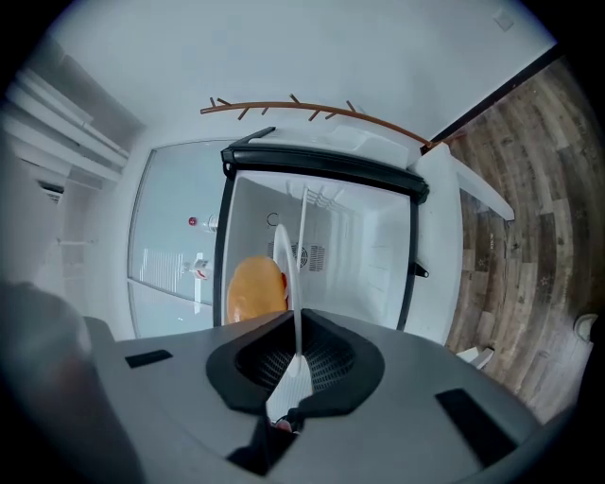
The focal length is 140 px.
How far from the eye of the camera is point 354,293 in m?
0.48

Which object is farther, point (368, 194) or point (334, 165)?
point (368, 194)

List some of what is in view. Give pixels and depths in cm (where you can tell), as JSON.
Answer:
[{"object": "bun", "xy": [254, 289], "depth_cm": 12.3}, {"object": "plate", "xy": [284, 267]}]

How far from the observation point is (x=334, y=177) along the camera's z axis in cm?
29.1

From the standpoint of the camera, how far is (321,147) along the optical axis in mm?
255

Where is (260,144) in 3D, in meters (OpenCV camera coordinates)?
(-0.083, -0.190, 0.248)

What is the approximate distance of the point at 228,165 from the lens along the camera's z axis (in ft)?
0.85

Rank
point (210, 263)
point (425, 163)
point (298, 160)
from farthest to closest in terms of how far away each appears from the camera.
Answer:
1. point (210, 263)
2. point (425, 163)
3. point (298, 160)

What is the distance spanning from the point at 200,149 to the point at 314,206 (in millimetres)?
939

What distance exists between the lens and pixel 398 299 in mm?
297

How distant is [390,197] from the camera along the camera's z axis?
0.31m

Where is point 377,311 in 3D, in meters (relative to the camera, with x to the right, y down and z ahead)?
(0.220, 0.210, 0.361)

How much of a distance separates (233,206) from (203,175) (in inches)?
29.92

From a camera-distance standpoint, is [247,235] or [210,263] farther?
[210,263]

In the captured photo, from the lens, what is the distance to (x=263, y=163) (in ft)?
0.84

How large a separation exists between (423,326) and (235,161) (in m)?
0.56

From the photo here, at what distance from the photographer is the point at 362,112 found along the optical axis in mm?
699

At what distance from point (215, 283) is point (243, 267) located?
19.6cm
